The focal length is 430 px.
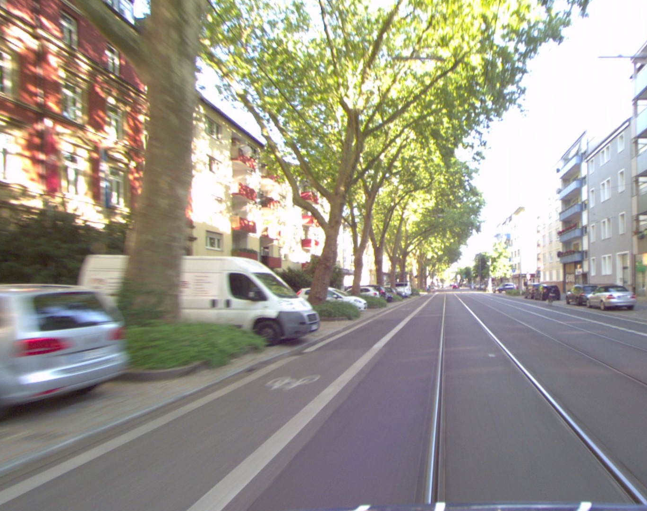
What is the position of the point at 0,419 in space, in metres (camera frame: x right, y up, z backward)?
(-3.49, -1.90, -5.95)

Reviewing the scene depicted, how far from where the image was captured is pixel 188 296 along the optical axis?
41.3ft

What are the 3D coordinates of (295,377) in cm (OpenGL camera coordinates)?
(-45, -238, -868)

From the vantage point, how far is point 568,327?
1341 cm

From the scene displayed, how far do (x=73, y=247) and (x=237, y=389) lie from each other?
13.1m

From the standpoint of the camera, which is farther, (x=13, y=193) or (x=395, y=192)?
(x=395, y=192)

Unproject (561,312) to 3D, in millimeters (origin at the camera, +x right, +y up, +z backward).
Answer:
(12689, -3007, -20536)

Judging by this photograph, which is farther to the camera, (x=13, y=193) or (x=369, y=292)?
(x=369, y=292)

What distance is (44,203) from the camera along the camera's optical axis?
752 inches

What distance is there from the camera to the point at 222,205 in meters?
36.6

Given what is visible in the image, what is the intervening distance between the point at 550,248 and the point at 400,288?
2261 centimetres

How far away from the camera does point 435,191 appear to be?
41.6m

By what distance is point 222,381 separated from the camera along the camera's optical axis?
8.62 metres

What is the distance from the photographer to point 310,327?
12516mm

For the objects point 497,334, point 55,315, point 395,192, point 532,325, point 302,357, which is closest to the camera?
point 55,315

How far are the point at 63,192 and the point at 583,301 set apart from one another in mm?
28452

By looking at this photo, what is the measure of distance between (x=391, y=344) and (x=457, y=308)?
50.3 feet

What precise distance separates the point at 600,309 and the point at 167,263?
22.7 m

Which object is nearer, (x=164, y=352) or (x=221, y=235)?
(x=164, y=352)

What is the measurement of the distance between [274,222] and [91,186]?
22.3 metres

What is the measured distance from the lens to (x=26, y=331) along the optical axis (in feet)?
20.6

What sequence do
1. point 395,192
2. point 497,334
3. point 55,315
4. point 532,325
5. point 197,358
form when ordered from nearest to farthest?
point 55,315, point 197,358, point 497,334, point 532,325, point 395,192

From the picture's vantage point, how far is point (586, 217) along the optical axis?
133 ft
